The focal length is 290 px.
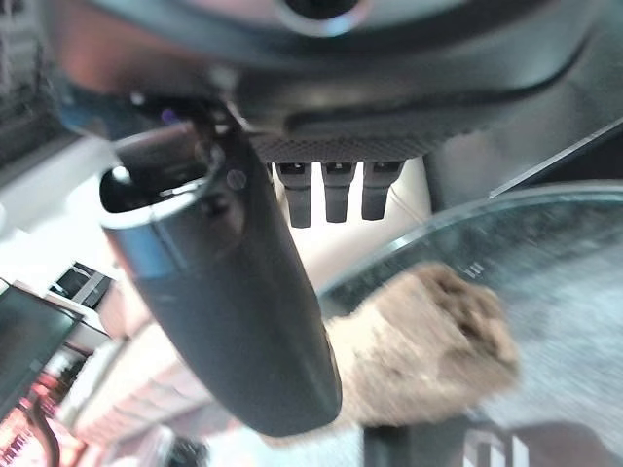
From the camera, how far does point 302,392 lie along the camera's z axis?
0.075 metres

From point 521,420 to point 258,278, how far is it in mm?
144

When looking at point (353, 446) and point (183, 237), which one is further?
point (353, 446)

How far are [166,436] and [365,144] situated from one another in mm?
369

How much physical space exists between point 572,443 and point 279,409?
119 millimetres

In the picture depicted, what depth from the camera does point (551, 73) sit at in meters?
0.049

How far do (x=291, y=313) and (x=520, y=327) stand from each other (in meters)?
0.145

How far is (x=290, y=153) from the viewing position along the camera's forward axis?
2.95 inches

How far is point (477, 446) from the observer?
135mm

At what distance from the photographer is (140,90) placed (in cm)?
4.8

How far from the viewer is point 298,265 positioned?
68mm

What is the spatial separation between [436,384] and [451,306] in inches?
1.43

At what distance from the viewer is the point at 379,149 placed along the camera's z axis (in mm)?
72

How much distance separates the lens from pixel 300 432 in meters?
0.084

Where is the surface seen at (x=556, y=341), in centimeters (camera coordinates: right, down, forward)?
(11.4, 4.6, 13.4)

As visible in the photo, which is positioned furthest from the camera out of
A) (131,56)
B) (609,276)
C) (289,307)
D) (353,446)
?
(353,446)

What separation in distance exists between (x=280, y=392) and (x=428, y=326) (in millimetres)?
89

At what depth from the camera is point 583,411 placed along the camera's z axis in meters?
0.112

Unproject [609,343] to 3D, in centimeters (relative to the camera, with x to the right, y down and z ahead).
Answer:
(12.3, 4.2, 11.8)

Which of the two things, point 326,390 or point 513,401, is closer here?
point 326,390

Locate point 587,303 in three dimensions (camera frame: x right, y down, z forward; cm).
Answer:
(12.7, 2.8, 13.2)

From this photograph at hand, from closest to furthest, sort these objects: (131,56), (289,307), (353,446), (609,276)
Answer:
(131,56), (289,307), (609,276), (353,446)

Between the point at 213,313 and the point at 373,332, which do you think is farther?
the point at 373,332
